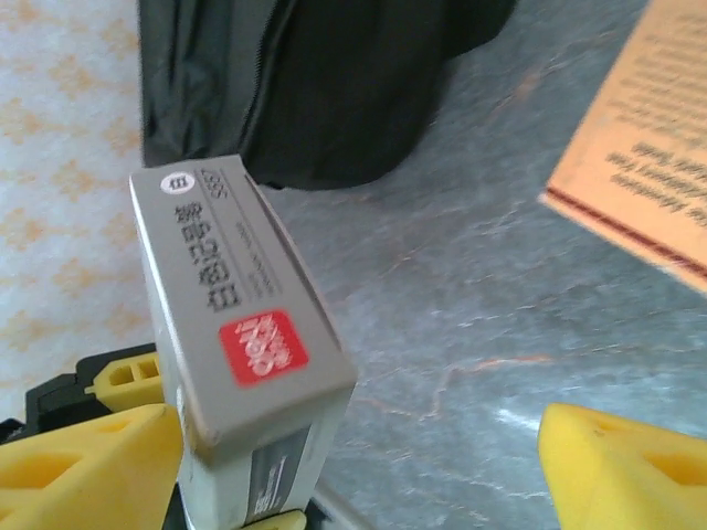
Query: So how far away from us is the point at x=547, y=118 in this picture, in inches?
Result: 10.0 inches
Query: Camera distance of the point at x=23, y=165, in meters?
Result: 0.576 meters
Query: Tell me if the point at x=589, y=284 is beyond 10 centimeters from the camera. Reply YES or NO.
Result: YES
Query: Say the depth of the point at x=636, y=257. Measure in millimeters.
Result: 221 millimeters
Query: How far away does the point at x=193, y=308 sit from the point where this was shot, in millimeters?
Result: 97 millimeters
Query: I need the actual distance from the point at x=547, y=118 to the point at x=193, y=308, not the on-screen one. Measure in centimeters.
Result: 23.6 centimeters
